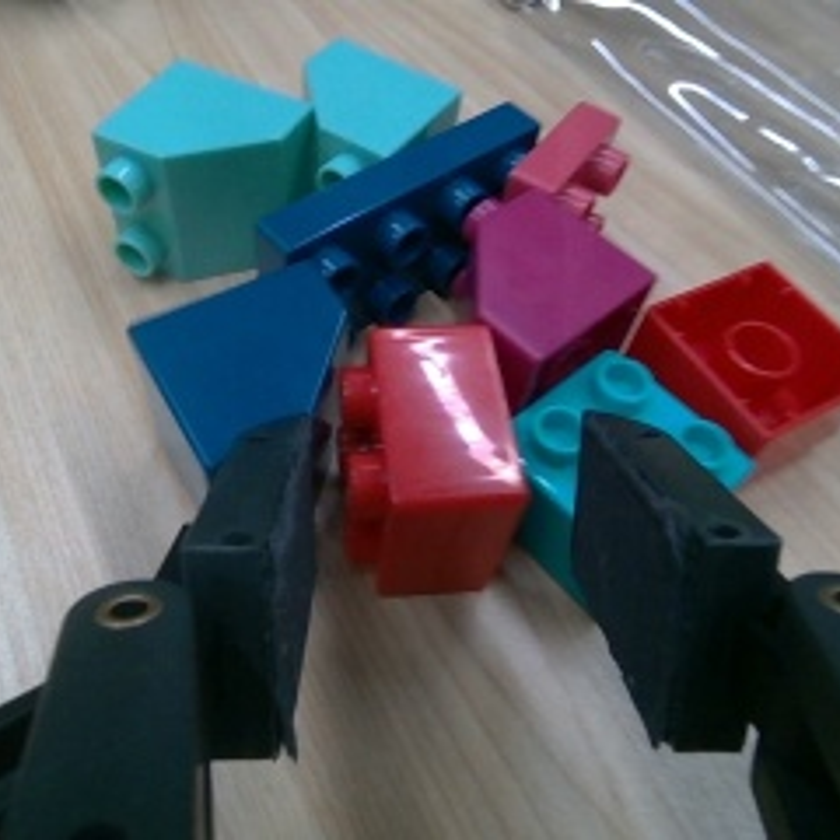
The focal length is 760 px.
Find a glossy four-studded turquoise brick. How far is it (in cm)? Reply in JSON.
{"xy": [201, 141], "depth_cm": 13.9}
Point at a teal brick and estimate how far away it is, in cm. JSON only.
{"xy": [383, 103], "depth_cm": 15.1}
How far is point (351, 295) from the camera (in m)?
0.14
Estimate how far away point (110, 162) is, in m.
0.14
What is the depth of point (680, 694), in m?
0.07
